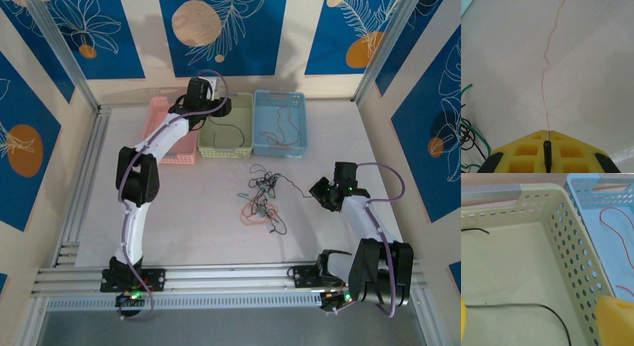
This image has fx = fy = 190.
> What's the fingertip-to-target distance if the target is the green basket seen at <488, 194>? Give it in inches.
6.7 in
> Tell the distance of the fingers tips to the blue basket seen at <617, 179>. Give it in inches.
11.8 in
